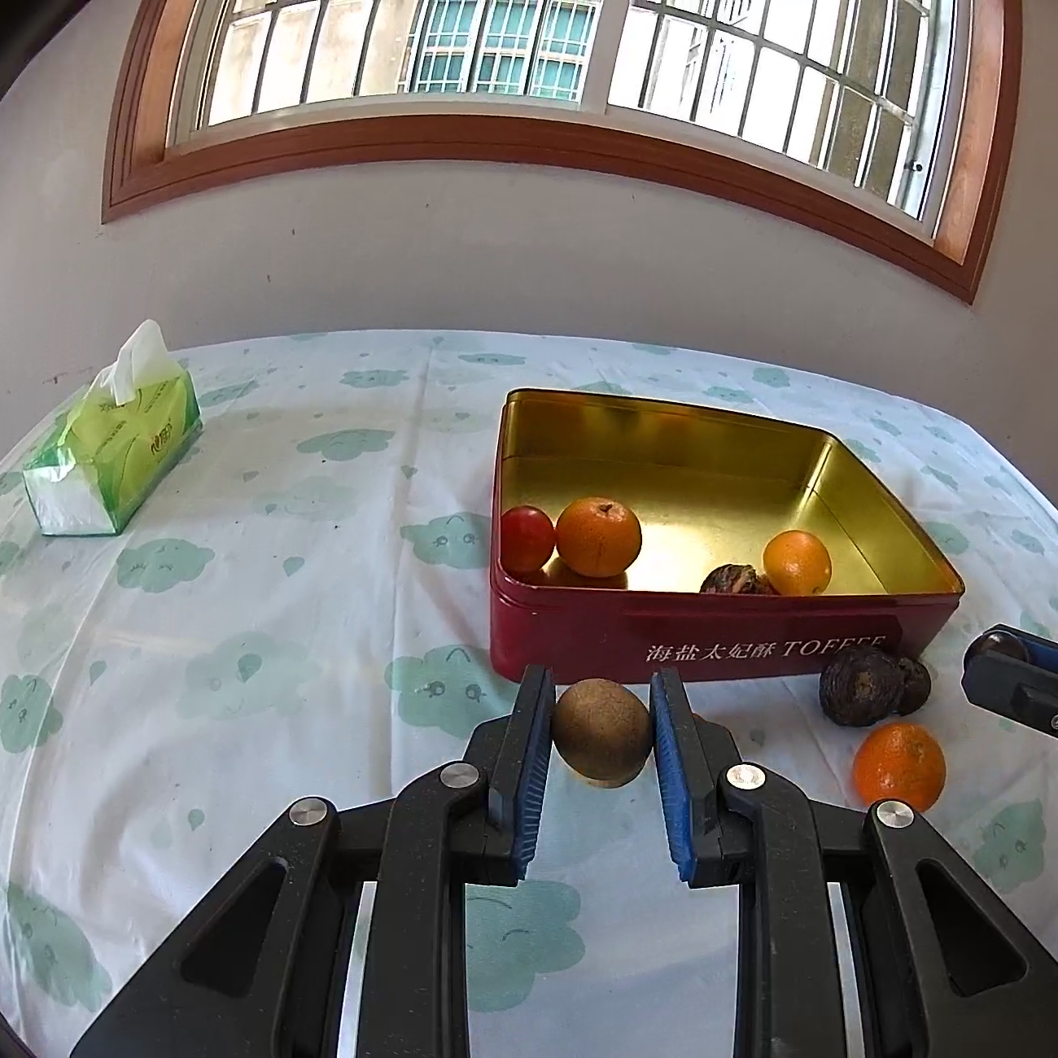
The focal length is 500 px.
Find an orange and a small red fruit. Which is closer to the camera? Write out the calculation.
Orange: pixel (898, 762), depth ≈ 15.6 cm
Small red fruit: pixel (526, 538), depth ≈ 22.7 cm
Comparison: 15.6 < 22.7
Closer: orange
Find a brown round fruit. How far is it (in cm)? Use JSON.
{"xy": [599, 721], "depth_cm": 10.7}
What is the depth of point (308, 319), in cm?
56.4
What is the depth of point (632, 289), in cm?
64.6
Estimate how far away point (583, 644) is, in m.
0.182
